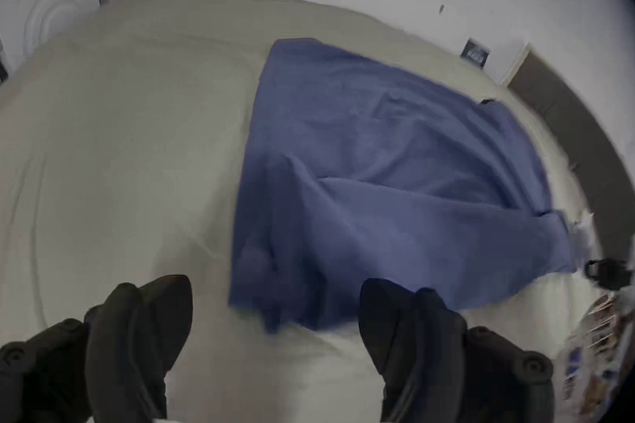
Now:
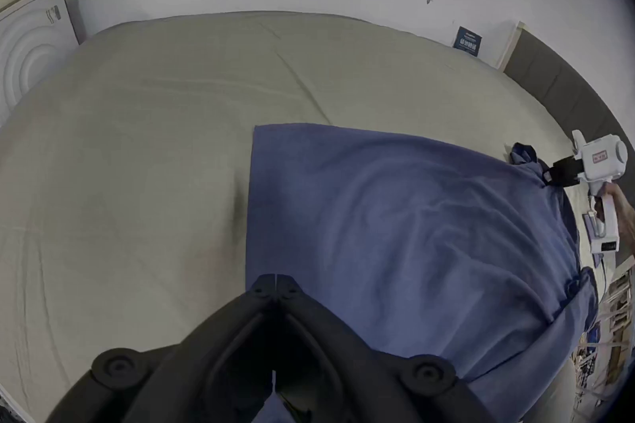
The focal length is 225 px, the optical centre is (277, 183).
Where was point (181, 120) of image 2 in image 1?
[197, 64]
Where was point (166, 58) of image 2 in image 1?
[187, 20]
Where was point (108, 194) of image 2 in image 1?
[122, 110]
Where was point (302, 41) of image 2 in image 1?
[314, 23]
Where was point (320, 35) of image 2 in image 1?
[331, 22]
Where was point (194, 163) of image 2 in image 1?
[204, 92]
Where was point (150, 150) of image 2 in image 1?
[166, 81]
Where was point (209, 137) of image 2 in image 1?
[220, 77]
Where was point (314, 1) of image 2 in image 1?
out of view
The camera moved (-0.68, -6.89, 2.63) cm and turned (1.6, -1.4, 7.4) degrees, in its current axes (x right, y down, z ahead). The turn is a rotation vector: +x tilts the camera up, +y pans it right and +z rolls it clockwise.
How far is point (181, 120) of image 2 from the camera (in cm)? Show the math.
Match in image 1: (197, 64)
Lens distortion: too large to triangulate
Depth by eye ≈ 26.6 cm
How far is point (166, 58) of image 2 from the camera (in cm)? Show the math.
Match in image 1: (187, 20)
Lens distortion: too large to triangulate
Depth by eye ≈ 38.9 cm
